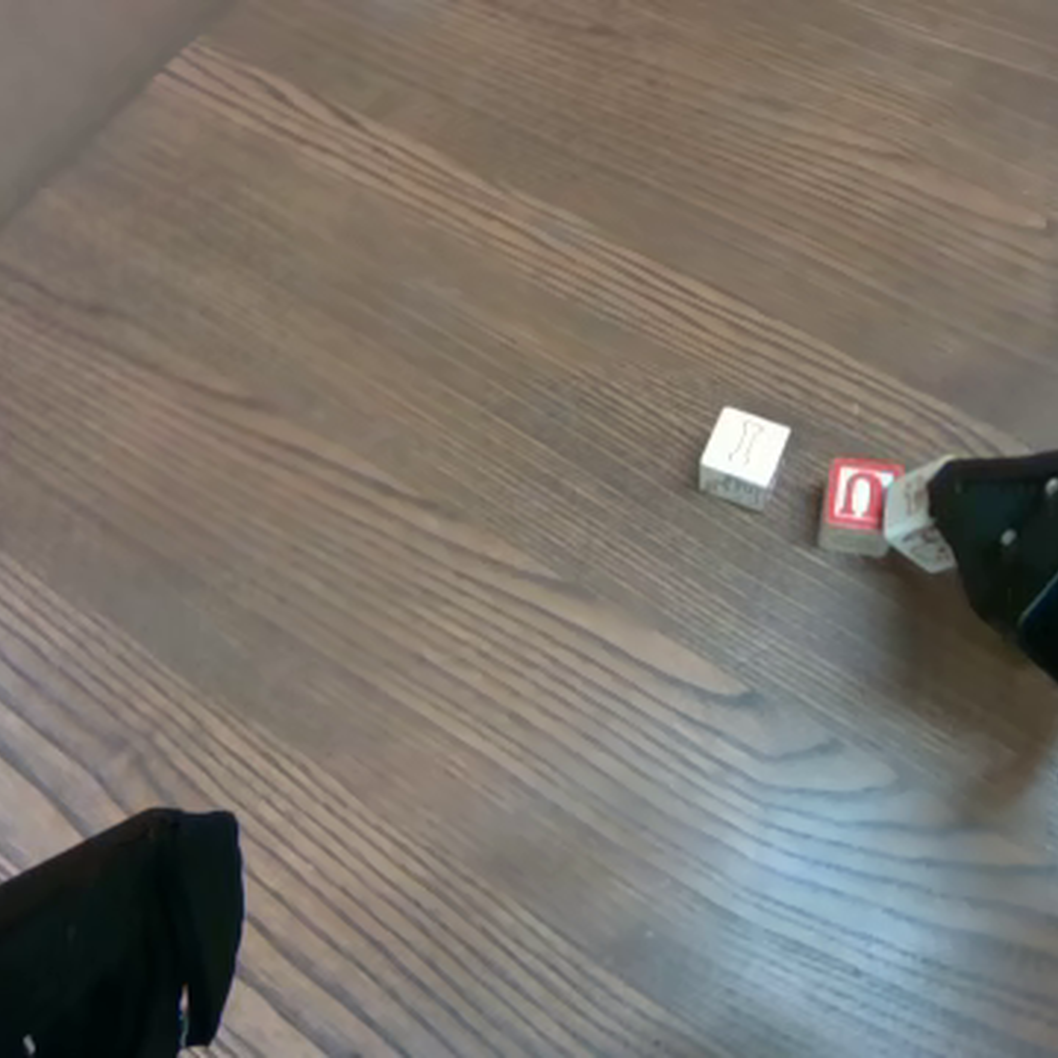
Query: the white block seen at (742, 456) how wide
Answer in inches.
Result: approx. 1.3 inches
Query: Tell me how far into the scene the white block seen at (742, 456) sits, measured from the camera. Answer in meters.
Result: approx. 0.398 meters
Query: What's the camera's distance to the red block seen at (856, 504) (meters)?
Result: approx. 0.388 meters
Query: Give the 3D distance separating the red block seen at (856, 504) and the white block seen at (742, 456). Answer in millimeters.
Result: approx. 51 millimeters
